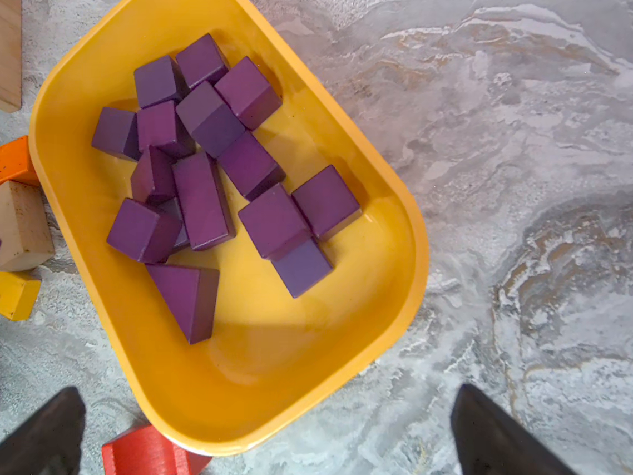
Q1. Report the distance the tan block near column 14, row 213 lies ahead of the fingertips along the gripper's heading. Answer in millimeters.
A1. ~185 mm.

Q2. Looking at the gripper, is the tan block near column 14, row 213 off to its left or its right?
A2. Left.

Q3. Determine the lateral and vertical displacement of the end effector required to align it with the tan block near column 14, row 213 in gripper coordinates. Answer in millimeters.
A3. 190 mm to the left, 52 mm down.

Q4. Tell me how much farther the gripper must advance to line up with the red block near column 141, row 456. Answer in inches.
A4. ~3.1 in.

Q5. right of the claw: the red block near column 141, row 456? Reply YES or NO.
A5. NO.

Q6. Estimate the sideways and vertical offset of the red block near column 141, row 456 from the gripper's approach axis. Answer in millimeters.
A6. 76 mm to the left, 153 mm down.

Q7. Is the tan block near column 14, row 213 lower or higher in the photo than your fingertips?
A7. Higher.

